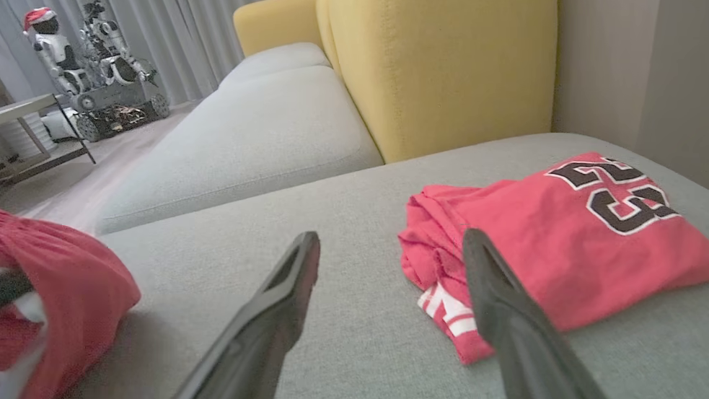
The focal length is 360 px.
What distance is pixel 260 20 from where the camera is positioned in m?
2.70

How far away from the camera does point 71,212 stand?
5.600ft

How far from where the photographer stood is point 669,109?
0.46m

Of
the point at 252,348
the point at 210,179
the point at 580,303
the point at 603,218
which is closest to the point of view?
the point at 252,348

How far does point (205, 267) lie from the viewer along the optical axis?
14.10 inches

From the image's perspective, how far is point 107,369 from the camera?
27.2 cm

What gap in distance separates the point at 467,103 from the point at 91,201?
1882mm

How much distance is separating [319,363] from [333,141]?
0.53 meters

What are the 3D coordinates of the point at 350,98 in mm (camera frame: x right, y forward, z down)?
(-11, 1121, -313)

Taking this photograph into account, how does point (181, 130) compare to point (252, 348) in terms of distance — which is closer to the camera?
point (252, 348)

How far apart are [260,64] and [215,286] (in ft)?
6.47

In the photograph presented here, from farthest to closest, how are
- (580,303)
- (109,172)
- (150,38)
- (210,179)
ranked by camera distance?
(150,38), (109,172), (210,179), (580,303)

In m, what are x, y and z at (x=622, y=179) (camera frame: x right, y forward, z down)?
(0.220, 0.272, -0.017)

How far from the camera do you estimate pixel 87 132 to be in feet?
9.83

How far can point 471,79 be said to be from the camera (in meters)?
0.55

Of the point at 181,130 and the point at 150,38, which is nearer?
the point at 181,130

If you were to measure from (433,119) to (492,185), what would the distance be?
0.861ft

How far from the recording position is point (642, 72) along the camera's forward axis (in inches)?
17.22

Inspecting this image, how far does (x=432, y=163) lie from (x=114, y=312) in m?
0.38

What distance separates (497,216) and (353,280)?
0.13 m

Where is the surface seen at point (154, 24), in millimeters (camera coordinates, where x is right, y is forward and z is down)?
(-1780, 3347, -1560)

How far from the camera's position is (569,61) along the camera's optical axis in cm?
55.2

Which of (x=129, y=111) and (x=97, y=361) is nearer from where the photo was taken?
(x=97, y=361)
